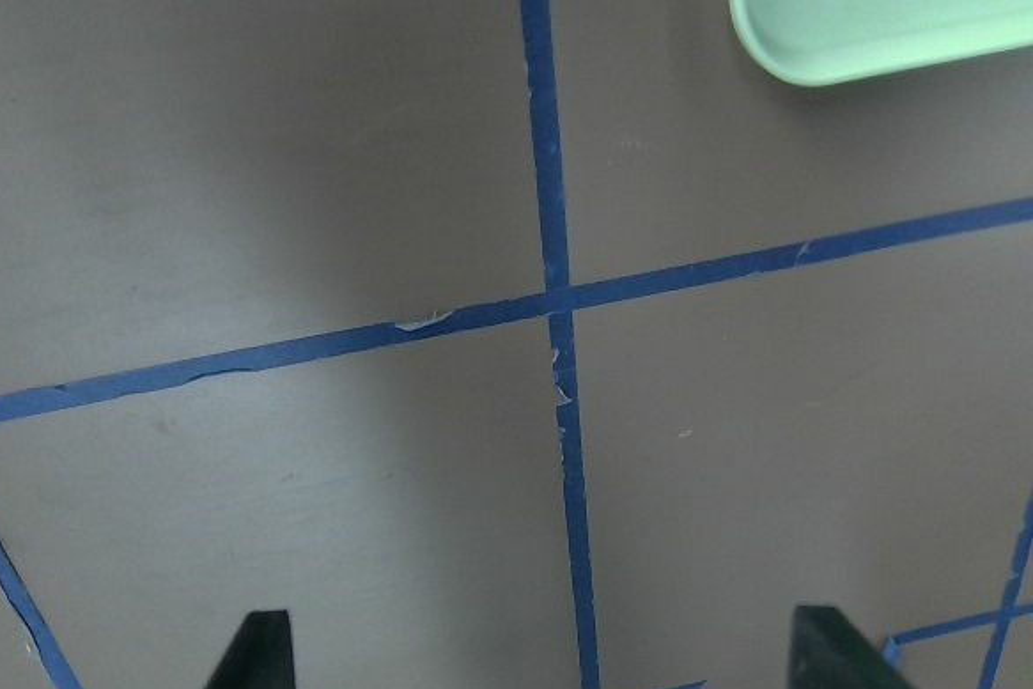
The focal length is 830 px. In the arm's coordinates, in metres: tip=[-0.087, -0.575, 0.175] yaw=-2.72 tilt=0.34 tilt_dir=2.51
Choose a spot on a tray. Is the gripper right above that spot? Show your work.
Tray: at (874, 36)
Going straight down, the gripper lands at: (436, 302)
Error right in the image ≈ 0.158 m
Error up in the image ≈ 0.086 m
Image right, in the arm's axes = (cos(yaw), sin(yaw)) = (cos(-2.72), sin(-2.72)) = (-0.912, -0.409)
Image up, in the arm's axes = (-sin(yaw), cos(yaw)) = (0.409, -0.912)
Move = error right * image right + error up * image up = 0.158 * (-0.912, -0.409) + 0.086 * (0.409, -0.912) = (-0.109, -0.143) m
New position = tip + move = (-0.087, -0.575) + (-0.109, -0.143) = (-0.196, -0.718) m
Length of the move = sqrt((-0.109)^2 + (-0.143)^2) = 0.180 m
Lined up (within 0.02 m)? 0.180 >= 0.02, so no
